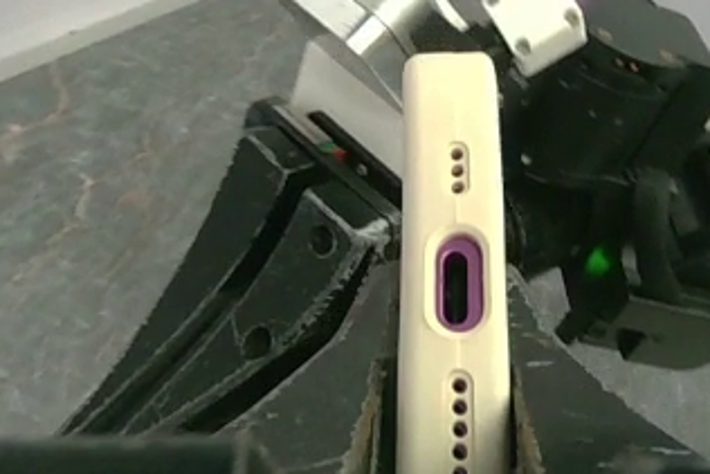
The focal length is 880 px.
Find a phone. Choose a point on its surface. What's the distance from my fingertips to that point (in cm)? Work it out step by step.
Where the fingertips would meet: at (452, 284), depth ≈ 14.9 cm
Phone: at (452, 367), depth ≈ 9.1 cm
Ahead = object depth - fingertip depth = 9.1 - 14.9 = -5.8 cm
Right of the fingertips ≈ 0.1 cm
Down from the fingertips ≈ 0.1 cm
Distance = √(ahead² + right² + down²) = √((-5.8)² + 0.1² + 0.1²) = 5.8 cm
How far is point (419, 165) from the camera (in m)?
0.10
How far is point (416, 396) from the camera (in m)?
0.09
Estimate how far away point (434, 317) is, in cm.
9.4
